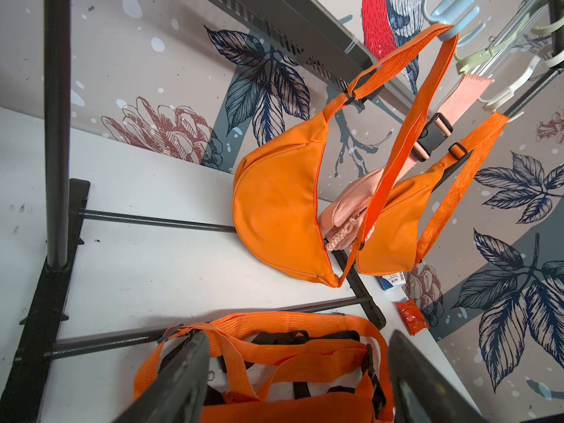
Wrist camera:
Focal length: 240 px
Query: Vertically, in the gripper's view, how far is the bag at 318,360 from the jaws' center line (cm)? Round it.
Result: down by 30 centimeters
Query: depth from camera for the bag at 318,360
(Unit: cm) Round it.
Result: 39 centimeters
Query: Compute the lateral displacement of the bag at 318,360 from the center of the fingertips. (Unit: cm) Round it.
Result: right by 4 centimeters
